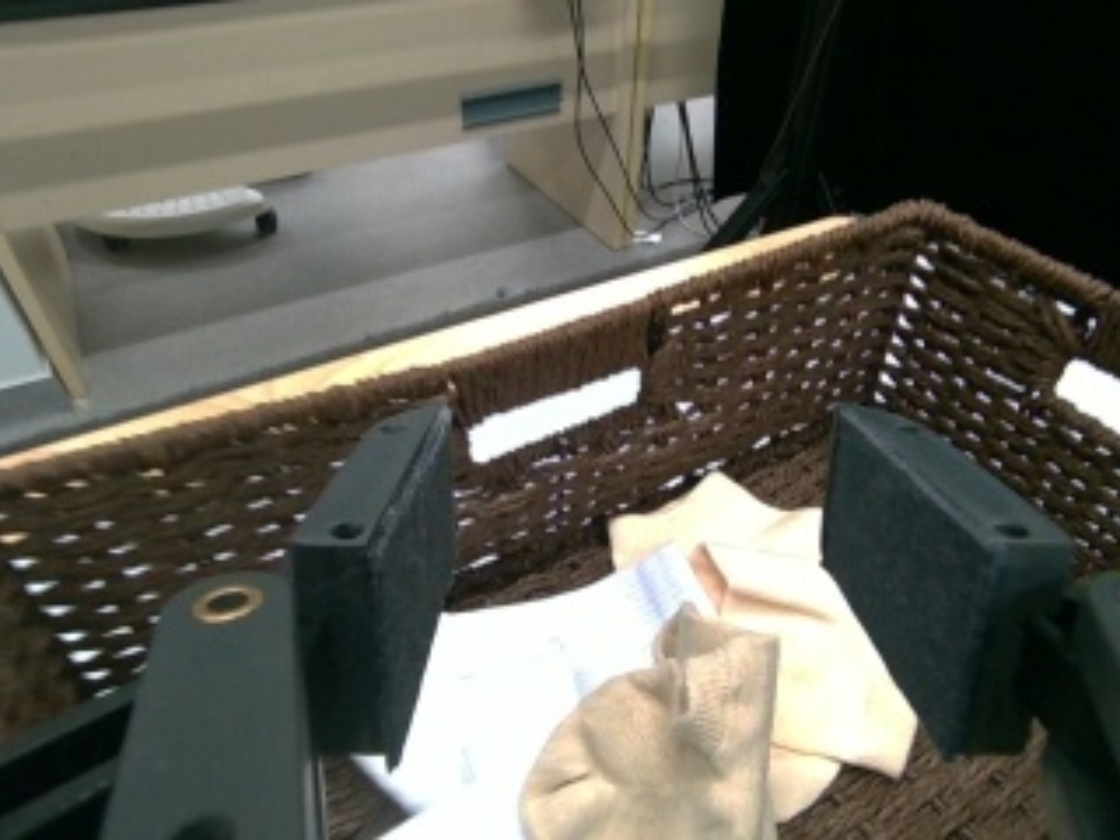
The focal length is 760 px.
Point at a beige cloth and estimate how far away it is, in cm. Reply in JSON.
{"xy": [845, 719], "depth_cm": 26.2}
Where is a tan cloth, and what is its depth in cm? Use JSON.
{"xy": [649, 768], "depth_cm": 21.9}
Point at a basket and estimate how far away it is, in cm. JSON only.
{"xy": [908, 316], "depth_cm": 35.7}
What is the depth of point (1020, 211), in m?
1.203
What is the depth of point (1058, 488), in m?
0.317
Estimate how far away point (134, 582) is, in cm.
23.8
